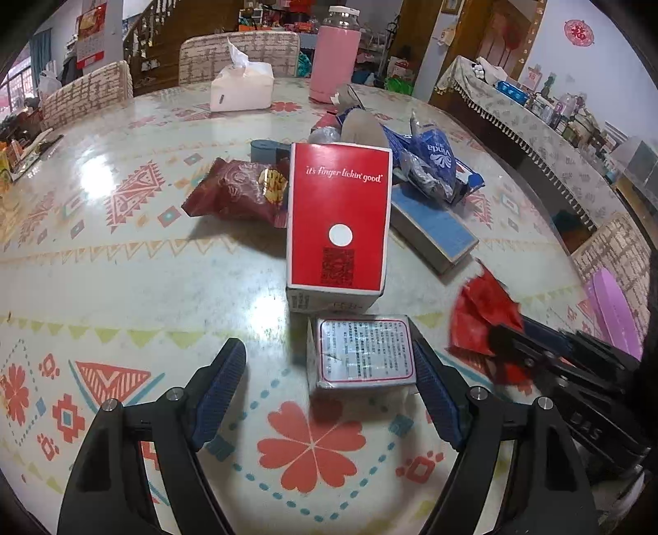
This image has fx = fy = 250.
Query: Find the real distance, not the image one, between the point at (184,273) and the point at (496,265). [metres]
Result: Just about 0.261 meters.
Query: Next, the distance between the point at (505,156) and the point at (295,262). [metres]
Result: That's roughly 1.783 meters.
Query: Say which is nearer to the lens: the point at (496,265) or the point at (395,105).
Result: The point at (496,265) is nearer the lens.
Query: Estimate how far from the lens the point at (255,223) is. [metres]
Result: 0.181 meters.
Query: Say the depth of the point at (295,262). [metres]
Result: Maybe 0.102 meters.
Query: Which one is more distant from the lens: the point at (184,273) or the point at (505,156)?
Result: My answer is the point at (505,156).
